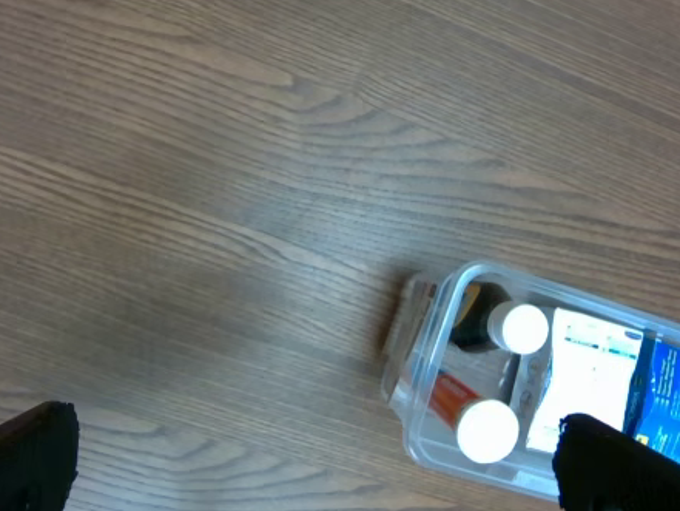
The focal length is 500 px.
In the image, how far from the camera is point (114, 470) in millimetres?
363

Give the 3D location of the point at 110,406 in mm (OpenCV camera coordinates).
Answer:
(-170, 112, 361)

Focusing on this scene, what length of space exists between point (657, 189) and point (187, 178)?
0.403 metres

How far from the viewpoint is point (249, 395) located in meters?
0.382

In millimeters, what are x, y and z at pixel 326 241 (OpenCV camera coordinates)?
(-11, -11, 391)

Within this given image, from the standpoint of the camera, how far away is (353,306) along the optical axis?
15.64 inches

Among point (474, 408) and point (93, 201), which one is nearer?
point (474, 408)

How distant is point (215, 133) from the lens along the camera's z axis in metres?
0.371

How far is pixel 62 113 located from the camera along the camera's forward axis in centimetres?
34.8

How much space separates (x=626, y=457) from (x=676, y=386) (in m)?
0.417

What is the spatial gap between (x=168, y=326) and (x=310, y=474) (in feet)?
0.528

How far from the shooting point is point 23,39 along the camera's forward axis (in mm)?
341

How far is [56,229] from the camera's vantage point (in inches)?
13.75

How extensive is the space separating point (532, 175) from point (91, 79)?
1.161 ft

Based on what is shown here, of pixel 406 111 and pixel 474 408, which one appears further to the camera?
pixel 406 111

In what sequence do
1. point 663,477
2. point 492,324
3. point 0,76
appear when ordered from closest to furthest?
1. point 663,477
2. point 492,324
3. point 0,76

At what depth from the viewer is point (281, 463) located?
0.389 metres

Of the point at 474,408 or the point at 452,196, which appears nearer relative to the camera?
the point at 474,408

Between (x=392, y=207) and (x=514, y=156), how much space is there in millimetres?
114

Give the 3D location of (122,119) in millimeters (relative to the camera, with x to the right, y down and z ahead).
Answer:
(-159, -99, 356)

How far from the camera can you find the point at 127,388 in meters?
0.363

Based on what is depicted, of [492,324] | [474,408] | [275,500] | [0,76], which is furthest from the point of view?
[275,500]

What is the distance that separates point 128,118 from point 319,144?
0.143 meters
